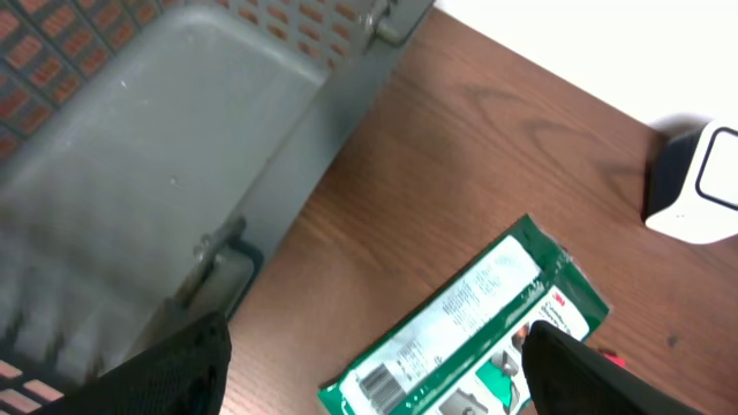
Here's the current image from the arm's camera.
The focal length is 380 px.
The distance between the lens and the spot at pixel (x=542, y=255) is 17 inches.
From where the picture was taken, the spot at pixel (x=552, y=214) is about 18 inches away.
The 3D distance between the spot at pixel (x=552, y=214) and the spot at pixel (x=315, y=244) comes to 11 inches.
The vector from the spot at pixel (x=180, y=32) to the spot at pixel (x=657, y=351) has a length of 25 inches.
